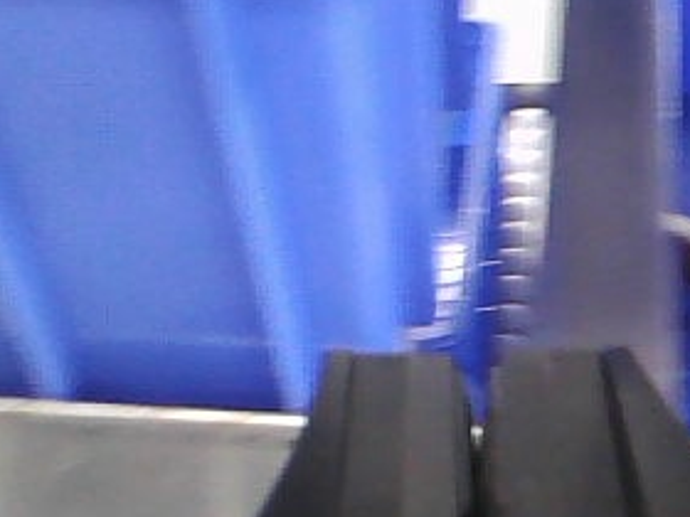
Along the viewing direction, how far away is pixel [195, 161]? Tell me briefly.
Maybe 291 millimetres.
Depth estimate for pixel [223, 119], please. Answer in a sentence.
The depth is 275 millimetres.
which one closer to camera, pixel [314, 1] or pixel [447, 451]? Answer in a sentence.
Pixel [447, 451] is closer to the camera.
